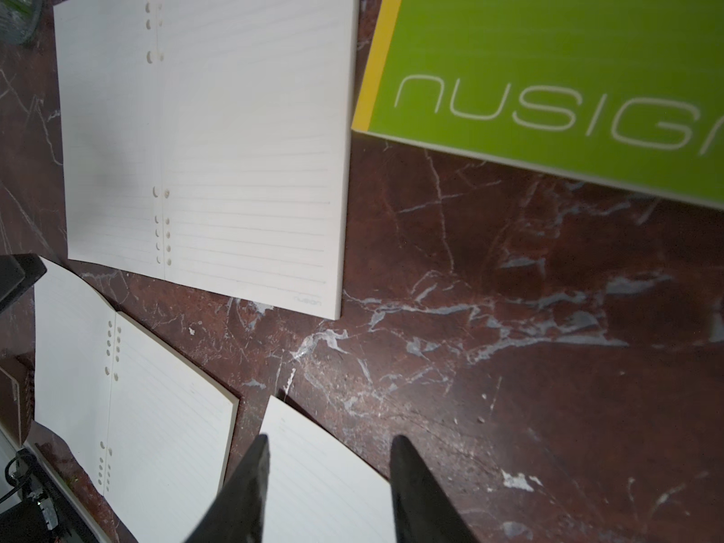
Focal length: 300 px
1. Checking: how far is the spot at pixel (x=273, y=159) from my camera right now? (in inches)
roughly 6.7 inches
2. What distance separates the spot at pixel (x=206, y=235) from the camera? (in inches)
roughly 7.8 inches
3. How far is the spot at pixel (x=540, y=278) from where the picture was taken? (in inches)
roughly 5.3 inches
4. The spot at pixel (x=634, y=219) vs the spot at pixel (x=423, y=350), which is nearer the lens?
the spot at pixel (x=634, y=219)
5. Judging from the image, how far is the spot at pixel (x=634, y=219) from the spot at pixel (x=273, y=159)? (in inches)
roughly 6.4 inches
6. I'd like the distance from the camera to the spot at pixel (x=657, y=426). (in inches)
roughly 5.0 inches
